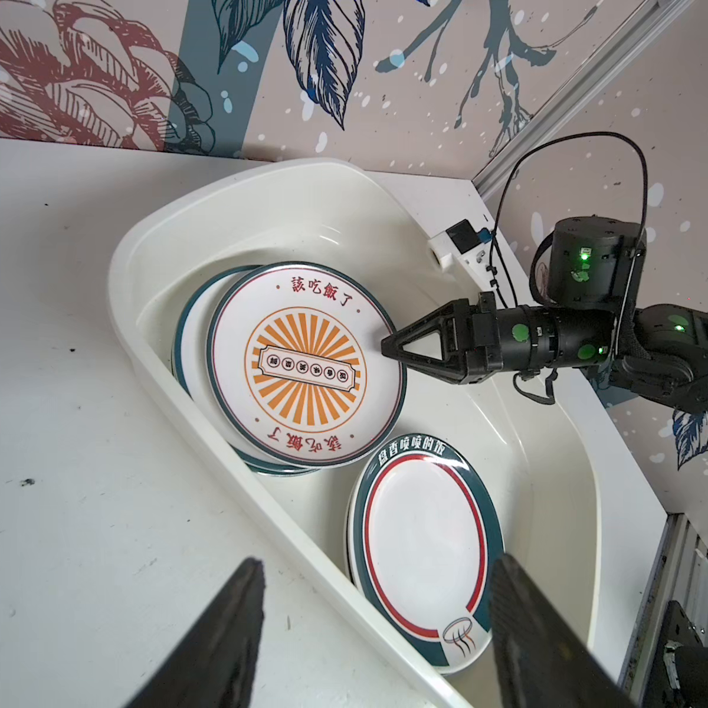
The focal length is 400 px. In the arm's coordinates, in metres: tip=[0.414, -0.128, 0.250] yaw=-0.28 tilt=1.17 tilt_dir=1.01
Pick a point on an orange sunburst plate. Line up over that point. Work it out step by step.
Orange sunburst plate: pixel (305, 369)
Spot straight below the gripper: (169, 622)
Gap right in the picture ≈ 0.062 m
Gap up in the picture ≈ 0.183 m
Picture right, in the arm's axes = (cos(yaw), sin(yaw)) = (cos(-0.28), sin(-0.28)) = (0.961, -0.276)
Picture up, in the arm's axes = (-sin(yaw), cos(yaw)) = (0.276, 0.961)
Move = gap right * picture right + gap up * picture up = 0.062 * (0.961, -0.276) + 0.183 * (0.276, 0.961) = (0.110, 0.159) m
Target = tip + move = (0.414, -0.128) + (0.110, 0.159) = (0.524, 0.031) m
Distance to move = sqrt(0.110^2 + 0.159^2) = 0.193 m
Already lined up (within 0.02 m)? 0.193 >= 0.02, so no
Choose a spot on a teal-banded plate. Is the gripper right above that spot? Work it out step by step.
Teal-banded plate: pixel (425, 539)
Spot straight below the gripper: (169, 622)
Gap right in the picture ≈ 0.210 m
Gap up in the picture ≈ 0.066 m
Picture right, in the arm's axes = (cos(yaw), sin(yaw)) = (cos(-0.28), sin(-0.28)) = (0.961, -0.276)
Picture up, in the arm's axes = (-sin(yaw), cos(yaw)) = (0.276, 0.961)
Move = gap right * picture right + gap up * picture up = 0.210 * (0.961, -0.276) + 0.066 * (0.276, 0.961) = (0.220, 0.005) m
Target = tip + move = (0.414, -0.128) + (0.220, 0.005) = (0.634, -0.123) m
Distance to move = sqrt(0.220^2 + 0.005^2) = 0.220 m
Lined up (within 0.02 m)? 0.220 >= 0.02, so no
